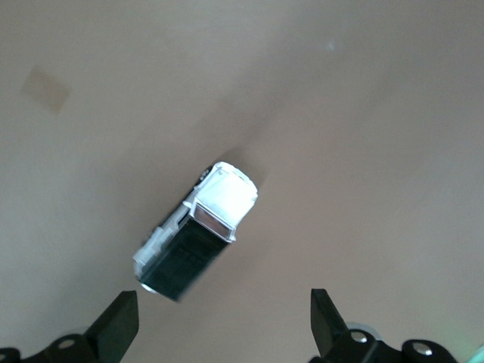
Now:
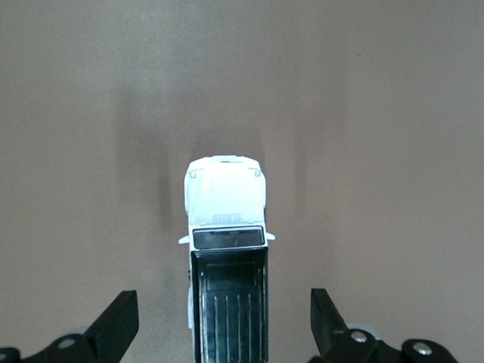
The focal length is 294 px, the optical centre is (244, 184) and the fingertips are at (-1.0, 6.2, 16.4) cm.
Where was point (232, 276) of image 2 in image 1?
[199, 245]
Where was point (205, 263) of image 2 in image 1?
[191, 227]
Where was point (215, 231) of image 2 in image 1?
[207, 213]
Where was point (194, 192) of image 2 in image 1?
[213, 182]
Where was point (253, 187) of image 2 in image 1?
[245, 203]
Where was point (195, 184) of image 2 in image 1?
[217, 178]
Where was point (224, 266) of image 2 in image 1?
[200, 237]
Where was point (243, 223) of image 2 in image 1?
[224, 219]
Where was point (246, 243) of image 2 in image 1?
[219, 232]
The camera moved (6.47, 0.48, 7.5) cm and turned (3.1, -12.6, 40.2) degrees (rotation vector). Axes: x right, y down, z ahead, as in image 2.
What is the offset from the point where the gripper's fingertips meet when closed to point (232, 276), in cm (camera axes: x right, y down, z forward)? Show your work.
Same point in image 1: (199, 245)
Lens distortion: small
With the camera's turn undone = (199, 245) rotated by (-3.1, 12.6, -40.2) degrees = (315, 254)
Disparity in x = 315 - 232 = 83 px
Pixels from centre = 315 - 244 = 71 px
Depth = (focal length × move right - pixels from centre × move ahead) / disparity = (294 × 6.47 - 71 × 7.5) / 83 = (1902.18 - 532.5) / 83 = 1369.68 / 83 = 16.5 cm
Right of the camera = (x - centre x) × depth / focal length = (232 - 244) × 16.5 / 294 = -0.7 cm
Down from the camera = (y - centre y) × depth / focal length = (276 - 184) × 16.5 / 294 = 5.2 cm
From the fingertips = (right, down, depth) - fingertips = (-0.7, 5.2, 16.5) - (-1.0, 6.2, 16.4) = (0.3, -1.0, 0.1) cm
Between the fingers? maybe
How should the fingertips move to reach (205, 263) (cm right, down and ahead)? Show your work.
Same point in image 1: (191, 227)
Lens distortion: small
With the camera's turn undone = (191, 227) rotated by (-3.1, 12.6, -40.2) degrees = (297, 244)
Disparity in x = 297 - 205 = 92 px
Pixels from centre = 297 - 244 = 53 px
Depth = (focal length × move right - pixels from centre × move ahead) / disparity = (294 × 6.47 - 53 × 7.5) / 92 = (1902.18 - 397.5) / 92 = 1504.68 / 92 = 16.4 cm
Right of the camera = (x - centre x) × depth / focal length = (205 - 244) × 16.4 / 294 = -2.2 cm
Down from the camera = (y - centre y) × depth / focal length = (263 - 184) × 16.4 / 294 = 4.4 cm
From the fingertips = (right, down, depth) - fingertips = (-2.2, 4.4, 16.4) - (-1.0, 6.2, 16.4) = (-1.2, -1.8, 0.0) cm
Between the fingers? no
